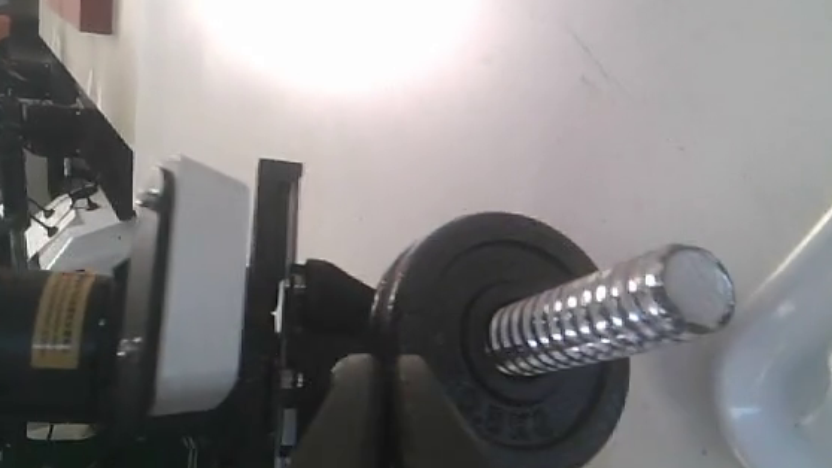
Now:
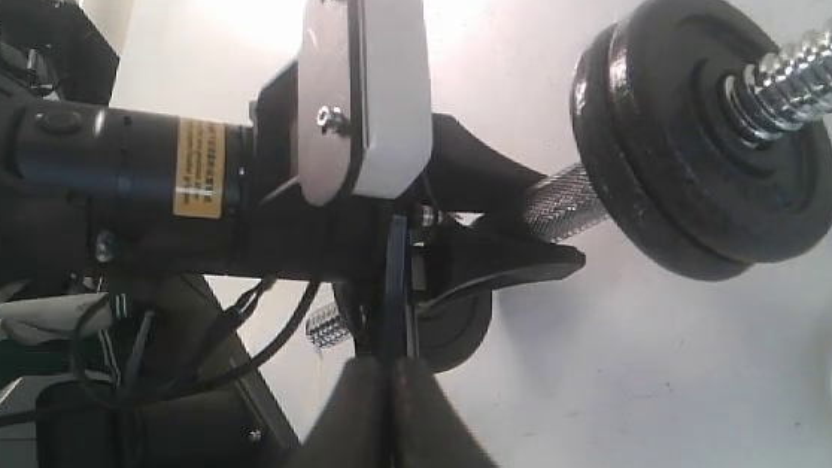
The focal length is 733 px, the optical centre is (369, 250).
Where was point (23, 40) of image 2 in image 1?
[55, 151]
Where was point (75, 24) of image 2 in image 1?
[95, 128]
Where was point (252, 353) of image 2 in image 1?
hidden
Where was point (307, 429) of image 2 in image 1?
out of view
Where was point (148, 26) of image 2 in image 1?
[149, 119]
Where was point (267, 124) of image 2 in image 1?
moved
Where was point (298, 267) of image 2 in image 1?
moved
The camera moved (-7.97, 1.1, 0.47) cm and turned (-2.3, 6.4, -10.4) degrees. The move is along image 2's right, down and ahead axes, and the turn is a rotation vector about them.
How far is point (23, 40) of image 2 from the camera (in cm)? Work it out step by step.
Match in image 1: (55, 151)
Lens distortion: small
Corrected for the turn = (55, 151) rotated by (2.3, -6.4, 10.4) degrees = (-22, 48)
Parallax in x = -22 − 23 = -45 px
Pixels from centre = -22 − 369 = -391 px
Depth = (focal length × move right − pixels from centre × move ahead) ÷ parallax = (733 × (-7.97) − (-391) × 0.47) ÷ (-45) = (-5842.01 − (-183.77)) ÷ (-45) = -5658.24 ÷ (-45) = 125.7 cm
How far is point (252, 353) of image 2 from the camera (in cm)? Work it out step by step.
Match in image 1: hidden, so can't triangulate
Depth by eye ≈ 59.8 cm
